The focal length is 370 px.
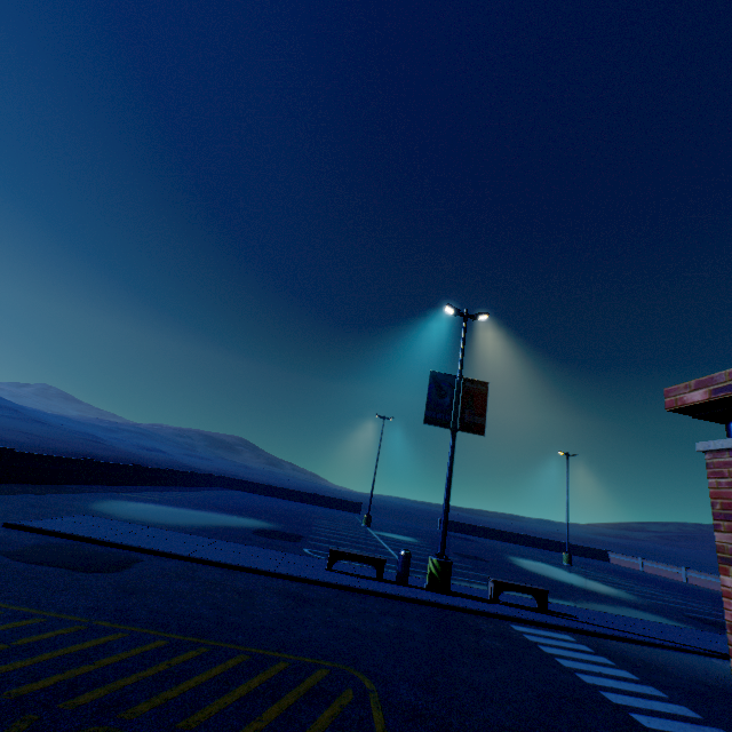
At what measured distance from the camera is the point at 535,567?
981 inches

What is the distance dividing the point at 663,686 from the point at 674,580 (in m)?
45.9

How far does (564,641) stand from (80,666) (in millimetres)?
10067

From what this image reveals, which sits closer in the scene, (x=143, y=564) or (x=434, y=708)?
(x=434, y=708)

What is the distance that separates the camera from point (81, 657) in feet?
14.6

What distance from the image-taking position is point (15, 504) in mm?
12469

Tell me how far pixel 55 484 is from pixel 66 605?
60.7ft

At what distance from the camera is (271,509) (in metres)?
30.3

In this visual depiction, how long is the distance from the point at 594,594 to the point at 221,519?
18.8 m

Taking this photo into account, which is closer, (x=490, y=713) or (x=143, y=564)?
(x=490, y=713)

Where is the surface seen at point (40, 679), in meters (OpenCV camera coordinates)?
(-3.45, 3.33, 3.88)

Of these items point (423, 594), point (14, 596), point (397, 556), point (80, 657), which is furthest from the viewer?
point (397, 556)

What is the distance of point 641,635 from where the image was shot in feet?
35.0

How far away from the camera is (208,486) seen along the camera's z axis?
147 feet

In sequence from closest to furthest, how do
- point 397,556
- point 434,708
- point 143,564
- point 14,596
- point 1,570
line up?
1. point 434,708
2. point 14,596
3. point 1,570
4. point 143,564
5. point 397,556

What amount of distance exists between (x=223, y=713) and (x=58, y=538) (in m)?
8.47

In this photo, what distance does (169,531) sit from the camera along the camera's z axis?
1246 centimetres

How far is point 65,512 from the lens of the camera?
12.8 m

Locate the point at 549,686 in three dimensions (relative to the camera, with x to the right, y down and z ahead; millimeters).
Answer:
(3109, 5434, 6199)

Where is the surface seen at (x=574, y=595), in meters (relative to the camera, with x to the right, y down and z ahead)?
(9.37, 10.30, 16.44)

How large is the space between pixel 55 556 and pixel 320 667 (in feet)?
21.8

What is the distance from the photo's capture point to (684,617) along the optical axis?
16328mm
